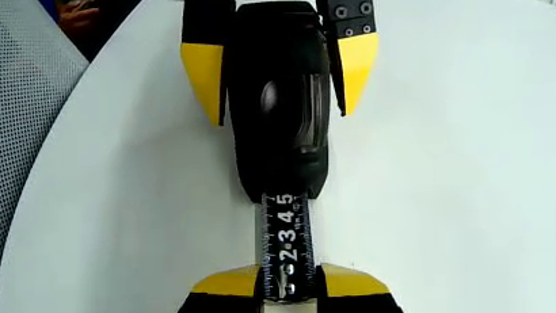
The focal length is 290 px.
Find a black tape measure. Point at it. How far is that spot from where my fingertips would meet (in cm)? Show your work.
Where the fingertips would meet: pixel (292, 265), depth ≈ 12.5 cm
Black tape measure: pixel (286, 236), depth ≈ 12.2 cm
Forward = object depth - fingertip depth = 12.2 - 12.5 = -0.3 cm
Right of the fingertips ≈ -0.3 cm
Down from the fingertips ≈ -1.6 cm
Straight-line distance = sqrt(forward^2 + right^2 + down^2) = sqrt((-0.3)^2 + (-0.3)^2 + (-1.6)^2) = 1.7 cm
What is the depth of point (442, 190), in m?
0.153
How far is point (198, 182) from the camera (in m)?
0.164
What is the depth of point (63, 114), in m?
0.210
